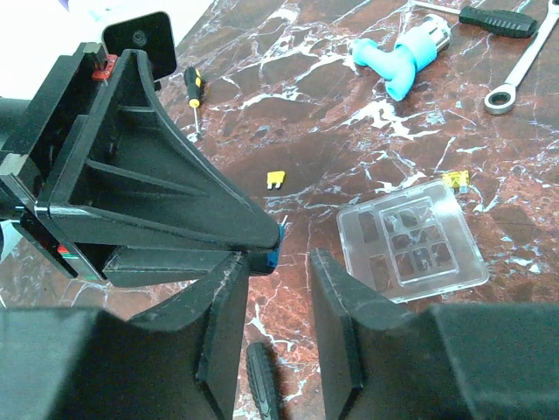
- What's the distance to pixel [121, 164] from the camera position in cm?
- 14.6 cm
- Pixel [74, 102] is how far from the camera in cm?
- 14.7 cm
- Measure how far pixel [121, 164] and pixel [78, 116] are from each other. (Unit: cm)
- 2.4 cm
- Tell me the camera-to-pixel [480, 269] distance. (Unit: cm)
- 21.2 cm
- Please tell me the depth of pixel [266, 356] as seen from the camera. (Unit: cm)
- 25.9 cm
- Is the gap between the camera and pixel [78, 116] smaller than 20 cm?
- yes
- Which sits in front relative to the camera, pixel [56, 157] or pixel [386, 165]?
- pixel [56, 157]
